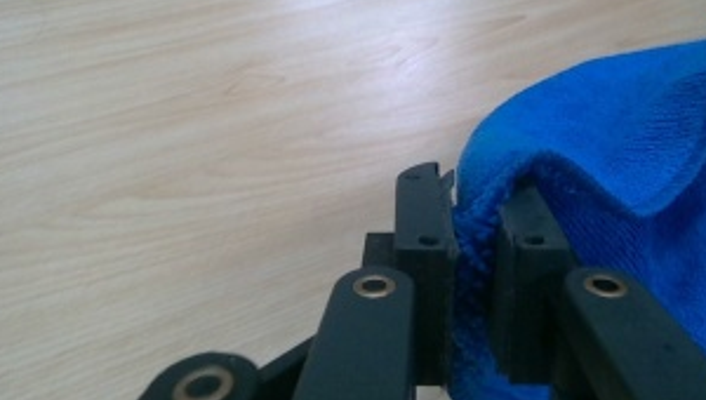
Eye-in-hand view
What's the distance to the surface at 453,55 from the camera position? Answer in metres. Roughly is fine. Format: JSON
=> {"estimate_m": 0.30}
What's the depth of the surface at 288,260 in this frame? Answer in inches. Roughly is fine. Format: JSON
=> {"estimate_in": 8}
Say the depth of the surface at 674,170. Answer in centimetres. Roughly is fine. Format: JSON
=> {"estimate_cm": 11}
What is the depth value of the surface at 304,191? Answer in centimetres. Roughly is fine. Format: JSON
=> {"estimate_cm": 23}
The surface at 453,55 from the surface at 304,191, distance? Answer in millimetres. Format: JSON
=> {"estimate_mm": 135}
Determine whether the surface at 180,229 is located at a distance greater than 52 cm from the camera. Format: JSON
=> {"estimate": false}
